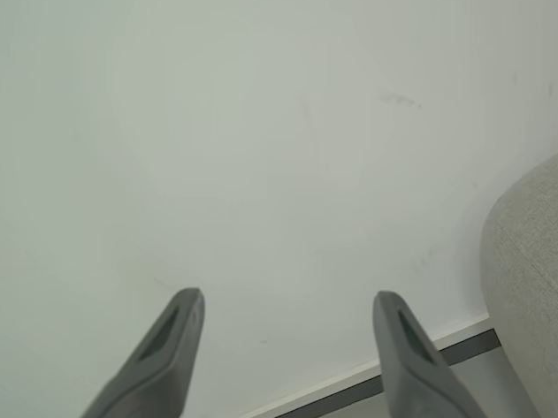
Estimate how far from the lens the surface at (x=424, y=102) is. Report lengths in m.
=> 0.542 m.
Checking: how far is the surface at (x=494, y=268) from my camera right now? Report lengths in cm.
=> 39.7 cm.
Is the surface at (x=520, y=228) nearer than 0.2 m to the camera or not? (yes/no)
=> No.
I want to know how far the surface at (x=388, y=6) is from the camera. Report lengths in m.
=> 0.507 m.
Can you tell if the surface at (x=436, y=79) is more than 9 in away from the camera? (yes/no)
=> Yes.
